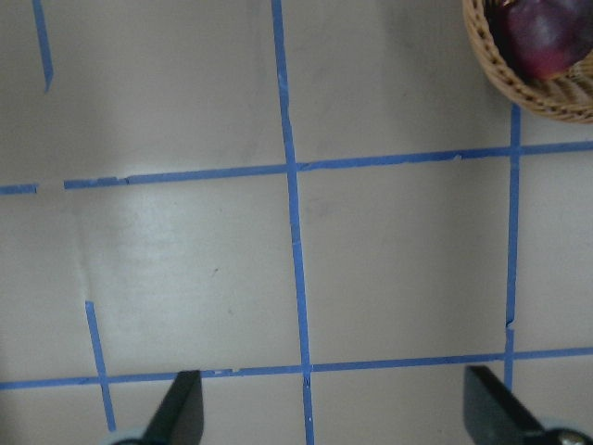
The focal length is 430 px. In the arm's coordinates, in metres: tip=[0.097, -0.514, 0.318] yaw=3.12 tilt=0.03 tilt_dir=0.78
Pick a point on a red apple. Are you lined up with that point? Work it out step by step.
Red apple: at (542, 36)
Spot straight below the gripper: (316, 236)
Offset right in the image ≈ 0.197 m
Offset up in the image ≈ 0.184 m
Image right, in the arm's axes = (cos(yaw), sin(yaw)) = (cos(3.12), sin(3.12)) = (-1.000, 0.022)
Image up, in the arm's axes = (-sin(yaw), cos(yaw)) = (-0.022, -1.000)
Move = offset right * image right + offset up * image up = 0.197 * (-1.000, 0.022) + 0.184 * (-0.022, -1.000) = (-0.201, -0.180) m
Goal = tip + move = (0.097, -0.514) + (-0.201, -0.180) = (-0.104, -0.694) m
Length of the move = sqrt((-0.201)^2 + (-0.180)^2) = 0.270 m
Lined up (within 0.02 m)? 0.270 >= 0.02, so no
